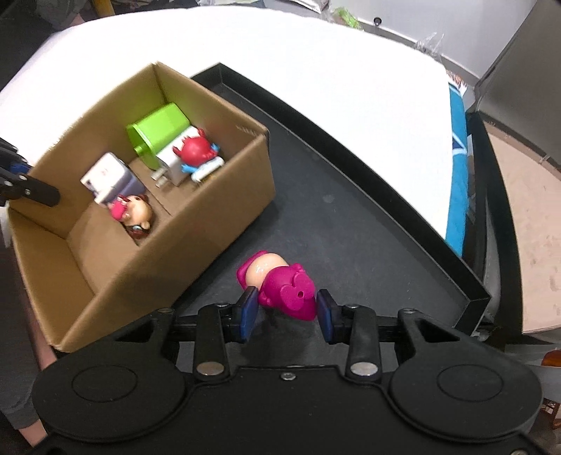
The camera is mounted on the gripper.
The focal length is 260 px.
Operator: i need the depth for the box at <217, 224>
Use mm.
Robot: approximately 175 mm
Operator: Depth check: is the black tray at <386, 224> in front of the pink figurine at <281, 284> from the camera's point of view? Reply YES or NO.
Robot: NO
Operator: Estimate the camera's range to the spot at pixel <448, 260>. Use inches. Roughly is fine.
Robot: approximately 9 in
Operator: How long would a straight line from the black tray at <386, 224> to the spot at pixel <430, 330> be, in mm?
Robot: approximately 187 mm
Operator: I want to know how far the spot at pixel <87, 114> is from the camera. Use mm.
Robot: approximately 165 mm
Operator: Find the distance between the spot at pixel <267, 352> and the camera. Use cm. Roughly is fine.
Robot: approximately 21 cm
